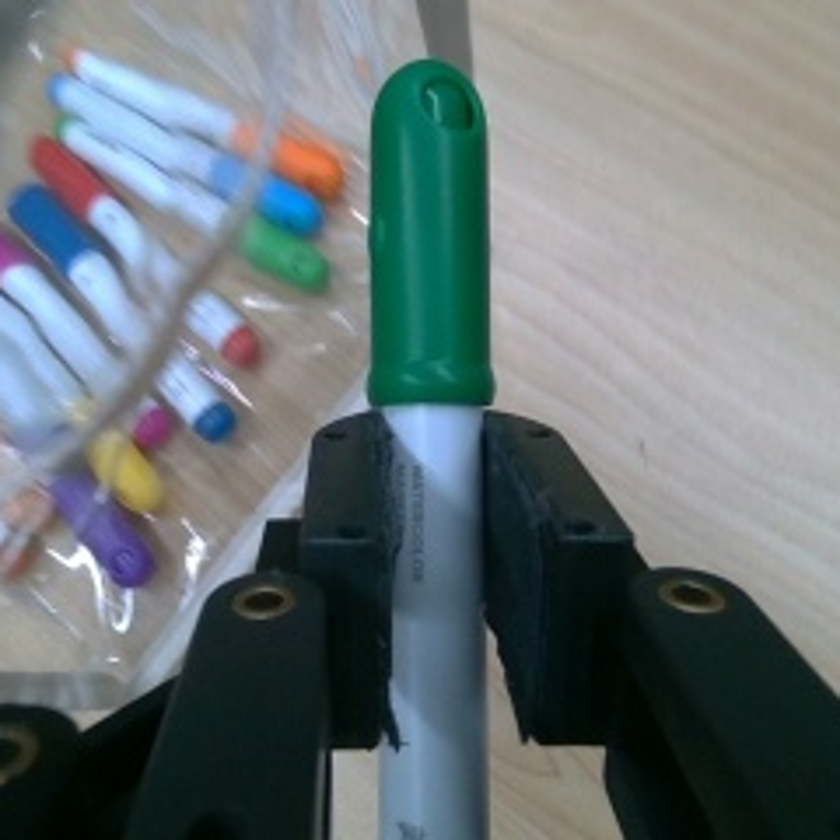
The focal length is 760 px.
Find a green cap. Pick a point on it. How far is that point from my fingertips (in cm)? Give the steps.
Where the fingertips would meet: pixel (426, 464), depth ~ 11.2 cm
Green cap: pixel (425, 246), depth ~ 10.9 cm
Forward = object depth - fingertip depth = 10.9 - 11.2 = -0.3 cm
Right of the fingertips ~ 0.0 cm
Down from the fingertips ~ -3.1 cm
Distance = sqrt(forward**2 + right**2 + down**2) = sqrt((-0.3)**2 + 0.0**2 + (-3.1)**2) = 3.1 cm
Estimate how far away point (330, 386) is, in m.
0.275
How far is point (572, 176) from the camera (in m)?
0.289
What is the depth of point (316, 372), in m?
0.277
